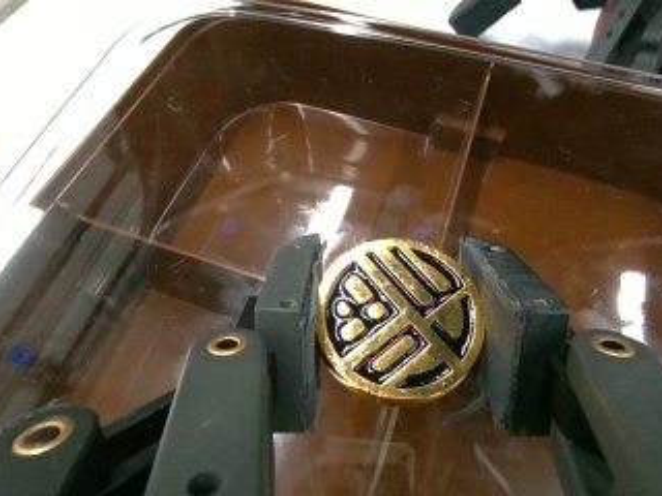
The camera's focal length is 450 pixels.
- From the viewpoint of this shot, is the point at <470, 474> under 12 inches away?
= yes
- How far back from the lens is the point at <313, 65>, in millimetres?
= 213
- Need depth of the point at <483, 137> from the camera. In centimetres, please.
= 21.1
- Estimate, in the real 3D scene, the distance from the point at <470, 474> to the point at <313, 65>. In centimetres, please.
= 18.7
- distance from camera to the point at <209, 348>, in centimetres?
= 7.0
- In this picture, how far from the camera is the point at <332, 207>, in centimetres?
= 21.4
